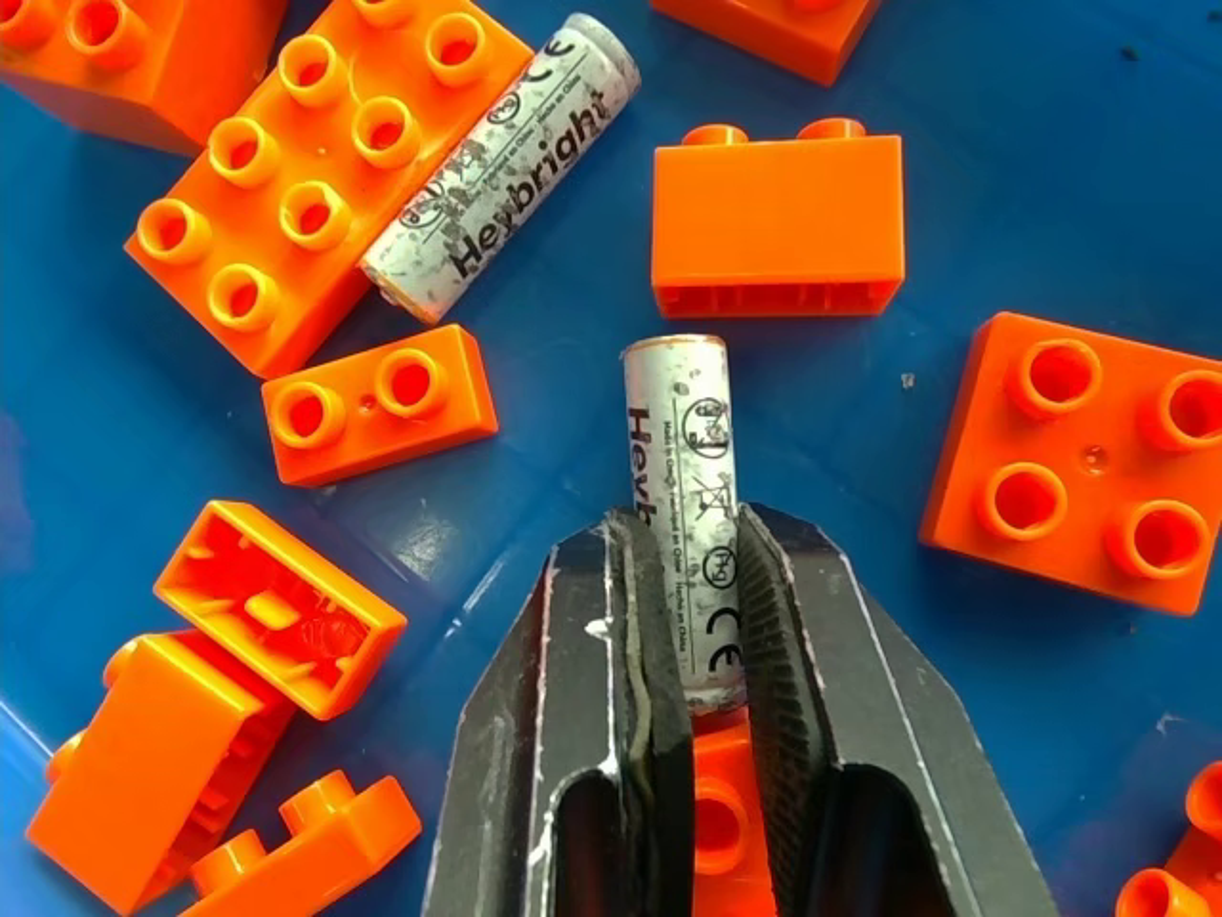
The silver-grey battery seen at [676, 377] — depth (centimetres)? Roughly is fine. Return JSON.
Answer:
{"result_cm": 9}
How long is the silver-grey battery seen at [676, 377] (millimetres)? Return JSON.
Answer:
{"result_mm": 46}
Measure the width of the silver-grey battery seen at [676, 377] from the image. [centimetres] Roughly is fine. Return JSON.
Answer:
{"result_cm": 1}
